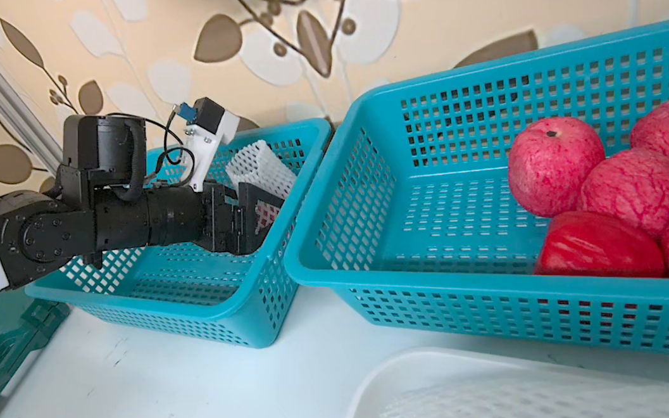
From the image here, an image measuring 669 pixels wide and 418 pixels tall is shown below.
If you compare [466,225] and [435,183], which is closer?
[466,225]

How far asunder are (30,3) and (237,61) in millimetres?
332

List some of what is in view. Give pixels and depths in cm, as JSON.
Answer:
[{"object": "white tray", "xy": [375, 383], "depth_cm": 29.5}, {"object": "bare apples", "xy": [633, 192], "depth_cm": 33.4}]

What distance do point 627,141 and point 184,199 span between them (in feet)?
1.363

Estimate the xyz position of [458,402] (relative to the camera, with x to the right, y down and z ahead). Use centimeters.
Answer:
(6.9, 10.5, 26.3)

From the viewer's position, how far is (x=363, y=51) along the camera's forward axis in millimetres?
483

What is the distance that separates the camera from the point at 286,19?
18.81 inches

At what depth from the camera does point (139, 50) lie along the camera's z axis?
55.6cm

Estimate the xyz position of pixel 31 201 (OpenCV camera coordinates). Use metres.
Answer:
(-0.253, -0.006, 0.318)

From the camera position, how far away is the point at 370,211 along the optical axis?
0.458 meters

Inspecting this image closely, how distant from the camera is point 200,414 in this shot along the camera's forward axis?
0.388 m

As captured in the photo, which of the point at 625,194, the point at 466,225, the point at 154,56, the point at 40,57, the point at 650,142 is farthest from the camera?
the point at 40,57

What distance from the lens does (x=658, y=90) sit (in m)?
0.414

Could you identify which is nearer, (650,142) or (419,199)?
(650,142)

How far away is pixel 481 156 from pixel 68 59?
60.2 centimetres

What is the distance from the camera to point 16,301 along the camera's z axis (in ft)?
1.823

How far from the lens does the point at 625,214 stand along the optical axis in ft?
1.107

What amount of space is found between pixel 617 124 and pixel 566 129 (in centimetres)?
7.7
